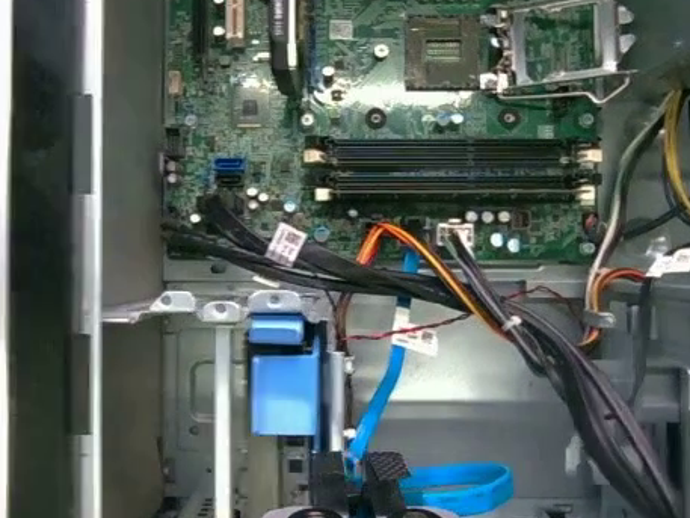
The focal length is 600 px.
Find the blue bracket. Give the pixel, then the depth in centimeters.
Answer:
(284,391), 19.9 centimeters

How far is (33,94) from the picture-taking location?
0.592ft

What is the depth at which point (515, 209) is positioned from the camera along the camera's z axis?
34.0 centimetres

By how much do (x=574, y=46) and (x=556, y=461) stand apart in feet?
0.792

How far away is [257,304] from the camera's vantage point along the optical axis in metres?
0.198

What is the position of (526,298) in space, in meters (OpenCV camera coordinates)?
(0.104, 0.023, 0.352)

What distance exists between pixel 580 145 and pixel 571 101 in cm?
2.8

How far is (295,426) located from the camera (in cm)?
19.9

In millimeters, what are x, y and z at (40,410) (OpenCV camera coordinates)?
(-95, 47, 181)

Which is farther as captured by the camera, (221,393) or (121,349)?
(121,349)

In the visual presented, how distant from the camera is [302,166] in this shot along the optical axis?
1.115ft

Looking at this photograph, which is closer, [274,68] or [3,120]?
[274,68]

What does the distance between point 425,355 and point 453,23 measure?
19.3 cm

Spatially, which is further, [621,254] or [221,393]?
[621,254]

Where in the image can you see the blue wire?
(444, 490)

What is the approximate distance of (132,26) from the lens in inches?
10.71

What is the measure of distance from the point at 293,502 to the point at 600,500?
22.9cm

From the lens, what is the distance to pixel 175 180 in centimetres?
33.2

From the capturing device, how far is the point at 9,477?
181mm
